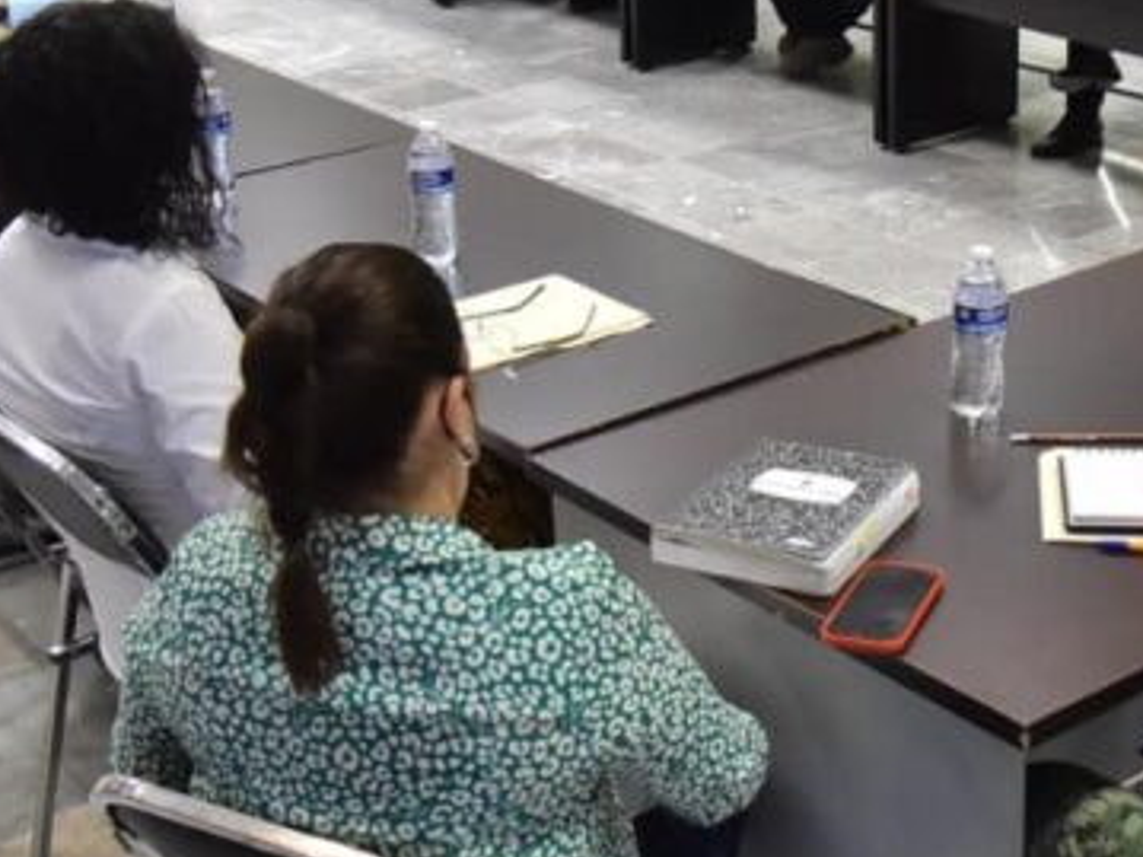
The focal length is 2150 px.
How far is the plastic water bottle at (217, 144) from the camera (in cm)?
331.6
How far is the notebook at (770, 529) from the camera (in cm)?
213.5
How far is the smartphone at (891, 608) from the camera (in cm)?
199.3
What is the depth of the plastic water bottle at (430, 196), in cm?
301.0
